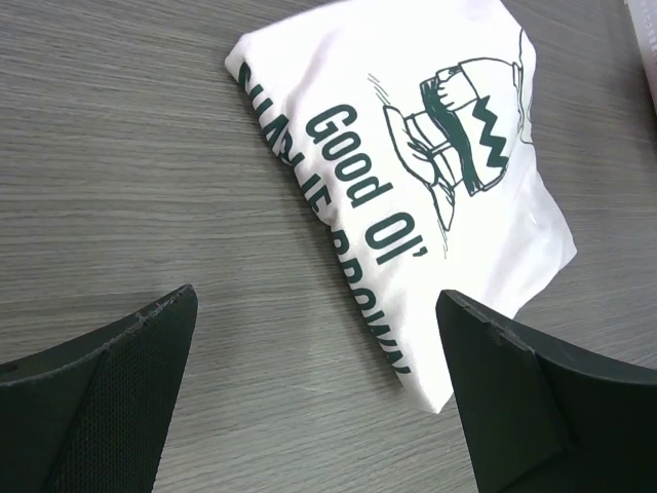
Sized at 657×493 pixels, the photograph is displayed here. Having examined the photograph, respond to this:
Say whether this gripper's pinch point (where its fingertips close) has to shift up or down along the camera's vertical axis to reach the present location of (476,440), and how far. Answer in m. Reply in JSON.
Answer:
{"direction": "down", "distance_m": 0.037}

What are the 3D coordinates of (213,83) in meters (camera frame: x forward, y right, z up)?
(0.229, -0.067, 0.094)

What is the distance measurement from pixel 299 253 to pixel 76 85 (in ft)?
0.459

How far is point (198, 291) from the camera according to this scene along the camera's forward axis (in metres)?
0.203

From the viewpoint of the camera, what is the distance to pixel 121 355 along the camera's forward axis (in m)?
0.093

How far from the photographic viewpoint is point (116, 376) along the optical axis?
0.300 ft

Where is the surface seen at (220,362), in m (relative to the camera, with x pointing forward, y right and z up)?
(0.202, -0.055, -0.057)

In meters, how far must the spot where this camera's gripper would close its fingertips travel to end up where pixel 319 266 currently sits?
0.090

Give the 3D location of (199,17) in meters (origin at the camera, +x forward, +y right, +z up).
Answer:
(0.233, -0.076, 0.135)

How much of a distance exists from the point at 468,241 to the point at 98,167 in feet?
0.685

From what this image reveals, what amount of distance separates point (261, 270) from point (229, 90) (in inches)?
4.19

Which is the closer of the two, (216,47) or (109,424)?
(109,424)

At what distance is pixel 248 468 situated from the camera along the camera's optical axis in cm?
19.8

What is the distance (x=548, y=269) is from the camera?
289 millimetres

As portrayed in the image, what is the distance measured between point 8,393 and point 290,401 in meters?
0.168

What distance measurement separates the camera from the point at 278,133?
0.226m

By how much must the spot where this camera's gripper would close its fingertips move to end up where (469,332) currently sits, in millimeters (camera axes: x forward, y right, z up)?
(-29, 45, -7)

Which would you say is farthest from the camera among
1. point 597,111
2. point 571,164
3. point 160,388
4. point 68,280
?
point 597,111

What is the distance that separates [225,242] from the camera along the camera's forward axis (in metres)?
0.215

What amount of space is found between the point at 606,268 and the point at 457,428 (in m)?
0.246

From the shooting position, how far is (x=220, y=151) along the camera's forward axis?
223mm

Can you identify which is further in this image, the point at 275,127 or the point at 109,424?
the point at 275,127

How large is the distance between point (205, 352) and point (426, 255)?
0.128 metres

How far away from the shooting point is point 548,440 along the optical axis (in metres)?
0.079

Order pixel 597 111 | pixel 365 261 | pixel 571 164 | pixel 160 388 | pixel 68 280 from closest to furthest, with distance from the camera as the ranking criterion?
1. pixel 160 388
2. pixel 68 280
3. pixel 365 261
4. pixel 571 164
5. pixel 597 111

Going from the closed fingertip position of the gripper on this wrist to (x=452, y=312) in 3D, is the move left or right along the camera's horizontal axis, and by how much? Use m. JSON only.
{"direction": "right", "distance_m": 0.045}
